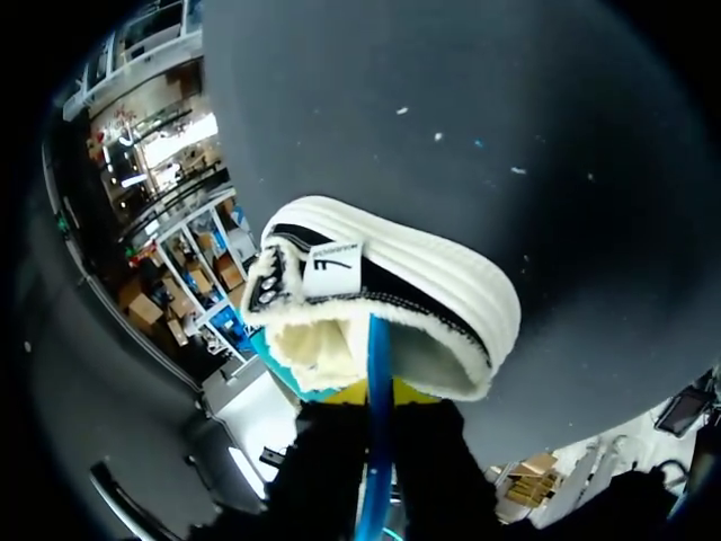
what depth is the insole located at (379,365) at
10 centimetres
the shoe located at (451,282) or the point at (442,236) nearer to camera
the shoe located at (451,282)
Is the point at (352,405) less than 10 centimetres from the camera? Yes or no?
yes
